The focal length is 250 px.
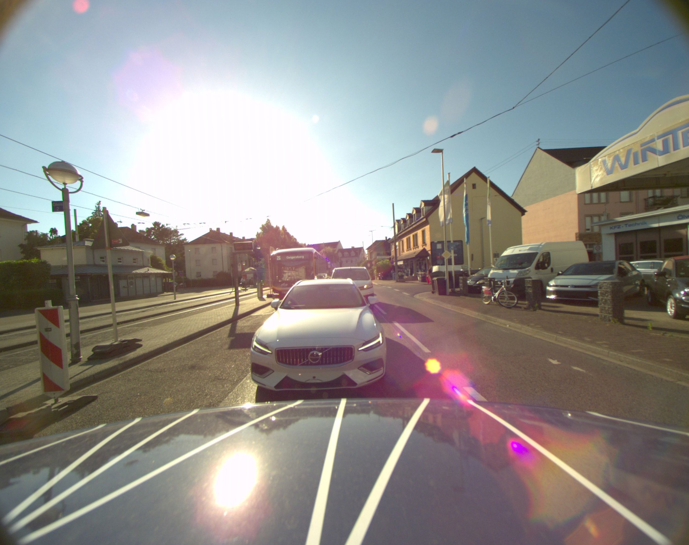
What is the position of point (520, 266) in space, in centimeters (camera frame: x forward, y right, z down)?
(1217, 870, -31)

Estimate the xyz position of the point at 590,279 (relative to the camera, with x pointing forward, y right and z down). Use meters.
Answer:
(8.51, 8.54, 0.25)

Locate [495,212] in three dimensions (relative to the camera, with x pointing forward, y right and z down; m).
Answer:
(29.15, 17.86, -7.01)

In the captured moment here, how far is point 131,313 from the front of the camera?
46.5 ft

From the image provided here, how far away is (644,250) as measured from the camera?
55.6 feet

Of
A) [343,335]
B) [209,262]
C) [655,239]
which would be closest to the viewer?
[343,335]

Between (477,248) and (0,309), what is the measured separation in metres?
42.7

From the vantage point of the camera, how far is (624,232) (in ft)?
51.3

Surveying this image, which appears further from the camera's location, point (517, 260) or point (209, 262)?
point (209, 262)

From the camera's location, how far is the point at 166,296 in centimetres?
2682

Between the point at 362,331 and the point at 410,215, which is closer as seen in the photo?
the point at 362,331

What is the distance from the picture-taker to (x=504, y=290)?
29.6ft

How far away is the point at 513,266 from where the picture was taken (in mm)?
12465

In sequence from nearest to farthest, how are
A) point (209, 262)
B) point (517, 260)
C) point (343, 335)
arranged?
point (343, 335), point (517, 260), point (209, 262)

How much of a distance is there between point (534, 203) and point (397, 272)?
21642 millimetres

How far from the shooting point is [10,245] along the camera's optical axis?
1186 inches

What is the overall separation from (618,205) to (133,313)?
48421 millimetres

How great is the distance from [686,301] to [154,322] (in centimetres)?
1649

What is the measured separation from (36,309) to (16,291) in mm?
2123

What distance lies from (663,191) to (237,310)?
15.9 metres

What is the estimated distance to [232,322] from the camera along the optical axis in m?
8.94

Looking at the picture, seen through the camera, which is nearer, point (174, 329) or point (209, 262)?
point (174, 329)

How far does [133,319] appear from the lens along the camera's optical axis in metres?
10.8
